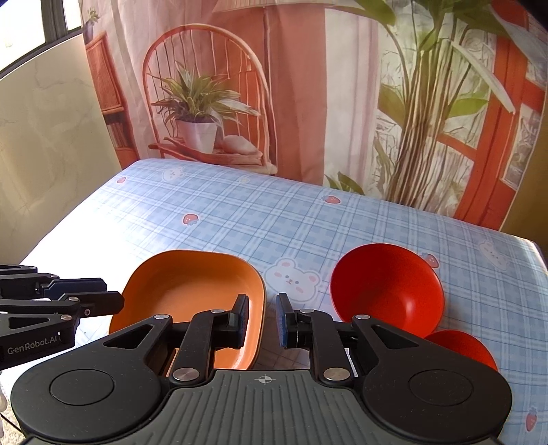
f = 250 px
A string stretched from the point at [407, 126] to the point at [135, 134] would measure 819 mm.
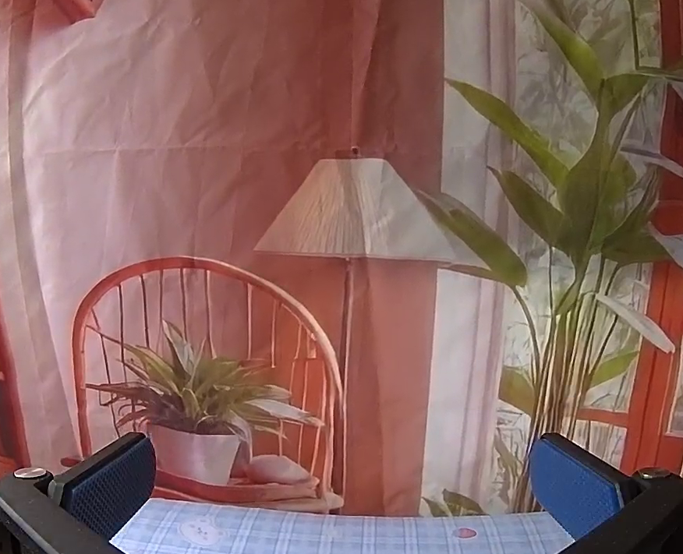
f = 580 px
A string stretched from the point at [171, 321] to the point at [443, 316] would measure 346 mm.
